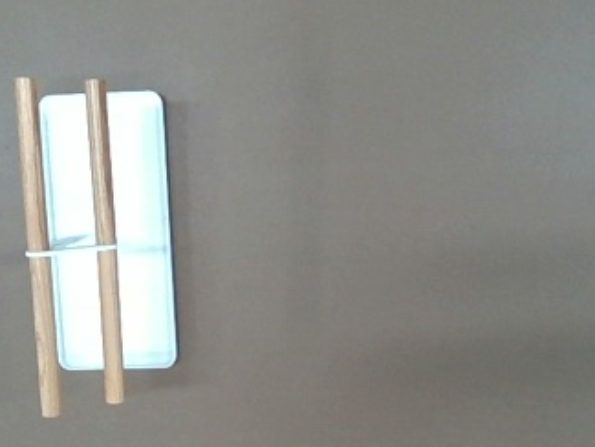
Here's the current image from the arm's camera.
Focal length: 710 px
camera range to the spot at pixel 517,378	25 inches
camera depth of the spot at pixel 226,316	25 inches
the spot at pixel 235,196 depth value	24 inches
the spot at pixel 411,376 distance from viewpoint	25 inches
the spot at pixel 68,356 range from camera	24 inches
